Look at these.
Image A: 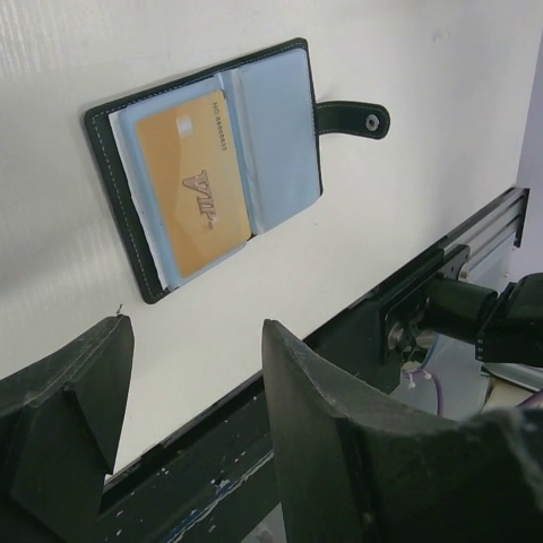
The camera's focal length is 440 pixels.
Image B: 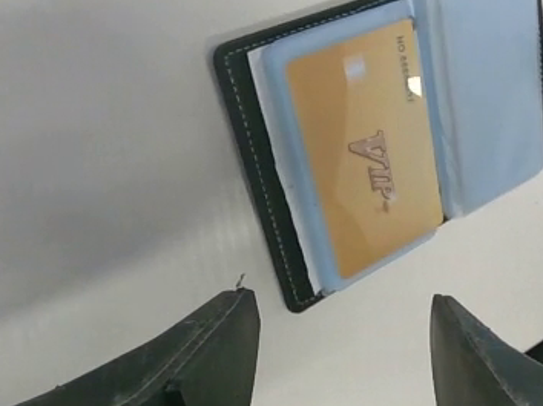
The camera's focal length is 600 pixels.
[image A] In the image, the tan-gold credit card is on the left.
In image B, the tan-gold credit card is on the right.
